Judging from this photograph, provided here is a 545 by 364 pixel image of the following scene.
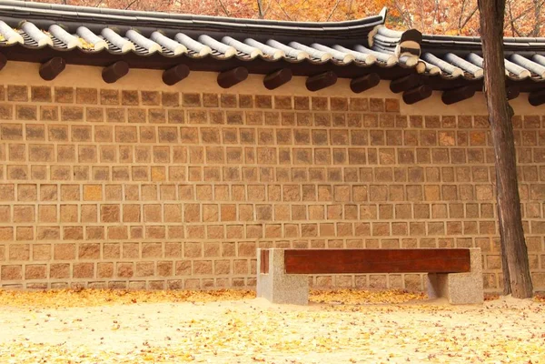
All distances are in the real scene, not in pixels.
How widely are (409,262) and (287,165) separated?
234cm

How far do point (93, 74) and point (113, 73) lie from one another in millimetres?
476

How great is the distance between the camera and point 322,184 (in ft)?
32.2

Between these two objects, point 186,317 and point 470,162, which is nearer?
point 186,317

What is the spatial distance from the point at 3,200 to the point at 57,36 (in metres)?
1.81

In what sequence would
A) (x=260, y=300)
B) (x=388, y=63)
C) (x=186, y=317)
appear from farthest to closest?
(x=388, y=63), (x=260, y=300), (x=186, y=317)

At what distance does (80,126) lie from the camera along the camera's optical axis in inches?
355

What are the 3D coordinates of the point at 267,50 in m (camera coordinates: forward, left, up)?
(9.15, 0.06, 1.45)

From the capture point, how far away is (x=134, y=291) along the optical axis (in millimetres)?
8914

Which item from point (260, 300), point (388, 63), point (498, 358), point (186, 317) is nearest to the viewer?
point (498, 358)

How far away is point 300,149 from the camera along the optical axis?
9781mm

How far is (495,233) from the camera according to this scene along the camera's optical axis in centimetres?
1034

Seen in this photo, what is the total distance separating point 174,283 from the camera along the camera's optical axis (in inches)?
362

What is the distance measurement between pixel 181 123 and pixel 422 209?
10.3 feet

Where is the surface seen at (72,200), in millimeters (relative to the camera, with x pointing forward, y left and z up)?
(8906, 2159, -201)

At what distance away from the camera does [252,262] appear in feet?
31.2

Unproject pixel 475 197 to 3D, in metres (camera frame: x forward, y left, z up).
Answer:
(10.34, -2.54, -0.19)

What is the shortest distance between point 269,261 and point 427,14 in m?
12.0

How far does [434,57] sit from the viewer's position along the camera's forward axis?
1020 cm

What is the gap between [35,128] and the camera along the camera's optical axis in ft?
29.1

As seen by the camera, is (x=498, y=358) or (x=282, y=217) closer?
(x=498, y=358)

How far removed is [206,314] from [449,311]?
2284mm
